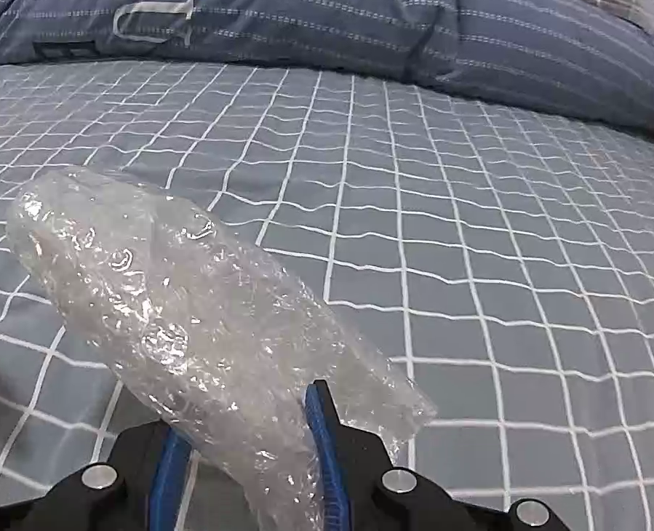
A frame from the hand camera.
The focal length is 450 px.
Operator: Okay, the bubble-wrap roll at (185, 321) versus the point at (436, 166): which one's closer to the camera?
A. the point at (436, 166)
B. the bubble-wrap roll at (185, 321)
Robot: B
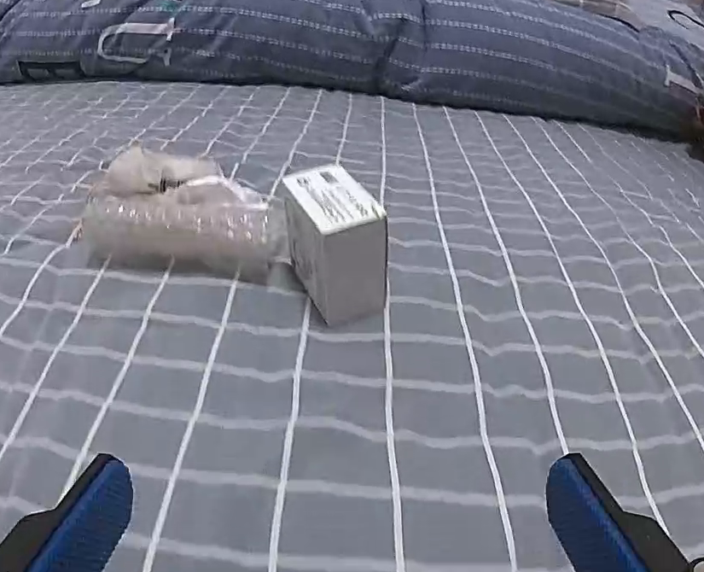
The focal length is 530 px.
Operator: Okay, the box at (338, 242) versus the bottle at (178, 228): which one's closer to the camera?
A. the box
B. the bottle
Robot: A
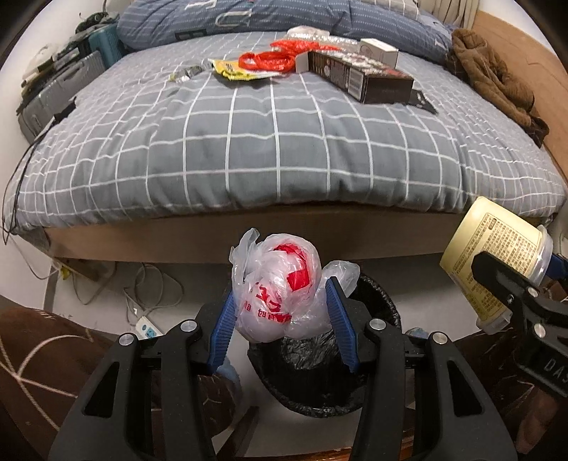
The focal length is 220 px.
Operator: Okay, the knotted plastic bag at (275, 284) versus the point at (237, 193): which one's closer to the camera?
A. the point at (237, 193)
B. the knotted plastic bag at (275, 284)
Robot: B
